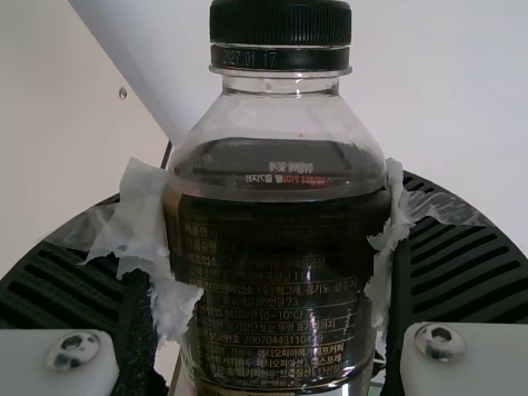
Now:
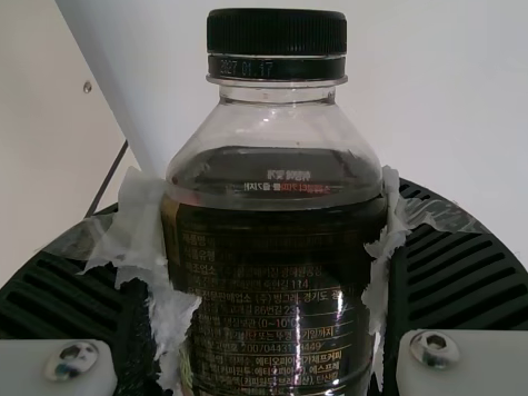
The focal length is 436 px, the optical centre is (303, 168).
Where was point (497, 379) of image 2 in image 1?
on the gripper
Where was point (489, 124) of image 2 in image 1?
out of view
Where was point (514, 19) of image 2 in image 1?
out of view
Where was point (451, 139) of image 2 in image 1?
[503, 86]
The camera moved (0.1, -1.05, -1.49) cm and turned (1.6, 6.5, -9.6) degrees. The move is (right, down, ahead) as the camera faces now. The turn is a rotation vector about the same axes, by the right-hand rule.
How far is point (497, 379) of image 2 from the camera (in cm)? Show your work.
Match in image 1: it moves with the camera, so can't triangulate
Depth ≈ 6.1 cm
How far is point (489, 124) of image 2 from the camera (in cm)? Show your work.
Match in image 1: out of view, so can't triangulate
Depth ≈ 53.3 cm
